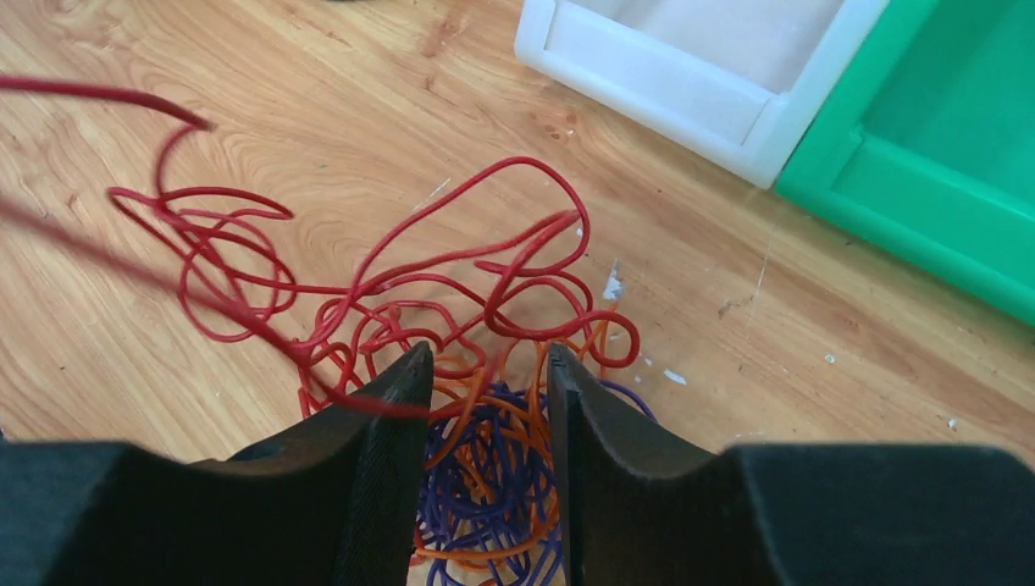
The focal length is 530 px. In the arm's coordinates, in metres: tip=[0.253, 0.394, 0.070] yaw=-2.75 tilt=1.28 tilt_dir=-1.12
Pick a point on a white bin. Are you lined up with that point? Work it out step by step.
White bin: at (720, 70)
Where the gripper would land, going straight down: (520, 394)
Gap right in the image ≈ 0.079 m
Gap up in the image ≈ 0.103 m
Image right, in the arm's axes = (cos(yaw), sin(yaw)) = (cos(-2.75), sin(-2.75)) = (-0.924, -0.382)
Image up, in the arm's axes = (-sin(yaw), cos(yaw)) = (0.382, -0.924)
Move = gap right · image right + gap up · image up = 0.079 · (-0.924, -0.382) + 0.103 · (0.382, -0.924) = (-0.034, -0.125) m
Goal = tip + move = (0.253, 0.394) + (-0.034, -0.125) = (0.219, 0.269) m
Distance to move = √((-0.034)² + (-0.125)²) = 0.130 m
Lined up (within 0.02 m)? 0.130 ≥ 0.02, so no
